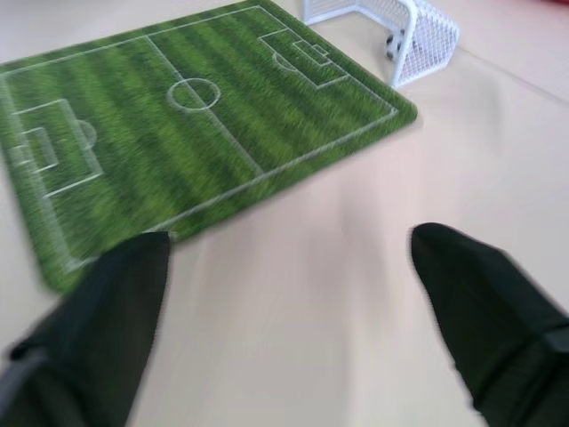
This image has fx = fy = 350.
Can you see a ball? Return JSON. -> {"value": true}
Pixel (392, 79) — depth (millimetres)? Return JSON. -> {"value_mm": 258}
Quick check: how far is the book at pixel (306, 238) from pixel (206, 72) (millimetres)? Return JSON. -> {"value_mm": null}
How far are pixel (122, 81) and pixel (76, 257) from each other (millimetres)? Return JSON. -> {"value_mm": 146}
